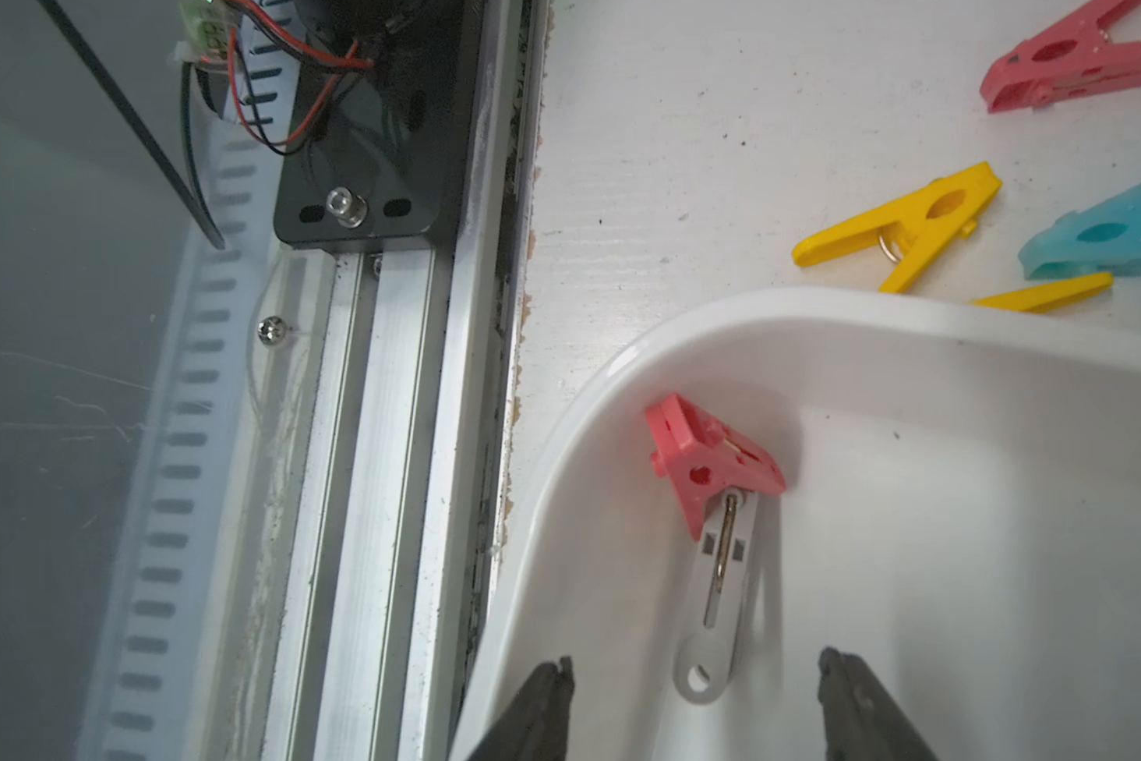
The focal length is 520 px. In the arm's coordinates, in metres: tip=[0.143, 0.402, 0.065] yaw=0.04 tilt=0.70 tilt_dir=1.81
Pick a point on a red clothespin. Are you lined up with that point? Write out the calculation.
Red clothespin: pixel (1069, 61)
Spot straight below the gripper: (694, 624)
Gap right in the picture ≈ 0.105 m
Gap up in the picture ≈ 0.141 m
Picture right, in the arm's axes = (cos(yaw), sin(yaw)) = (cos(0.04), sin(0.04)) = (0.999, 0.040)
Picture up, in the arm's axes = (-sin(yaw), cos(yaw)) = (-0.040, 0.999)
Move = gap right × picture right + gap up × picture up = 0.105 × (0.999, 0.040) + 0.141 × (-0.040, 0.999) = (0.099, 0.145) m
Goal = tip + move = (0.143, 0.402) + (0.099, 0.145) = (0.242, 0.547) m
Length of the move = √(0.099² + 0.145²) = 0.176 m
Lined up (within 0.02 m)? 0.176 ≥ 0.02, so no
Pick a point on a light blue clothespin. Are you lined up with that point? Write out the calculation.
Light blue clothespin: pixel (1116, 236)
Spot straight below the gripper: (694, 624)
Gap right in the picture ≈ 0.110 m
Gap up in the picture ≈ 0.093 m
Picture right, in the arm's axes = (cos(yaw), sin(yaw)) = (cos(0.04), sin(0.04)) = (0.999, 0.040)
Picture up, in the arm's axes = (-sin(yaw), cos(yaw)) = (-0.040, 0.999)
Move = gap right × picture right + gap up × picture up = 0.110 × (0.999, 0.040) + 0.093 × (-0.040, 0.999) = (0.106, 0.097) m
Goal = tip + move = (0.143, 0.402) + (0.106, 0.097) = (0.249, 0.499) m
Length of the move = √(0.106² + 0.097²) = 0.144 m
Lined up (within 0.02 m)? 0.144 ≥ 0.02, so no
